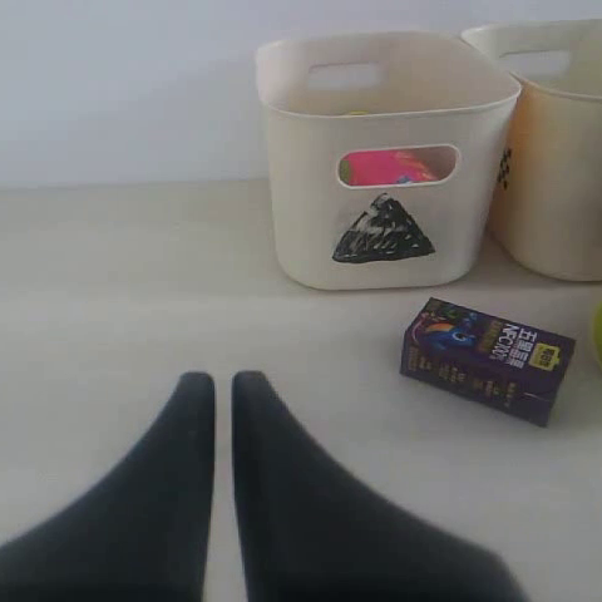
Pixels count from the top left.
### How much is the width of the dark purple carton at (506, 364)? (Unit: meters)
0.055

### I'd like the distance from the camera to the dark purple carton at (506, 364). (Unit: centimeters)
35.7

